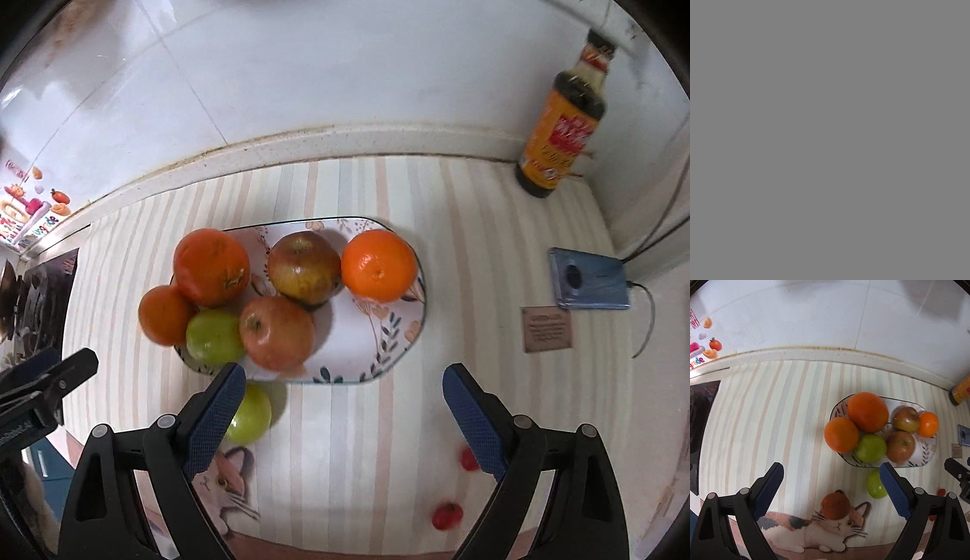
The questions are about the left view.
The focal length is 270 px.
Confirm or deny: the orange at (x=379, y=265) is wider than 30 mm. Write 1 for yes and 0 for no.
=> 1
